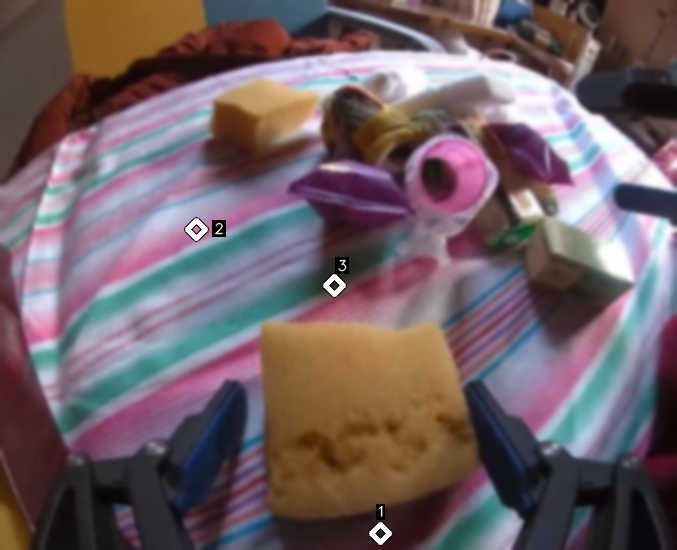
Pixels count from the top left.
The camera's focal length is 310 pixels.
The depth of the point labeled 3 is 15.1 centimeters.
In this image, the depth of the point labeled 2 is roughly 16.7 centimeters.
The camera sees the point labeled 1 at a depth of 8.6 centimeters.
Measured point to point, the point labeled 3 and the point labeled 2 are 8.8 centimeters apart.
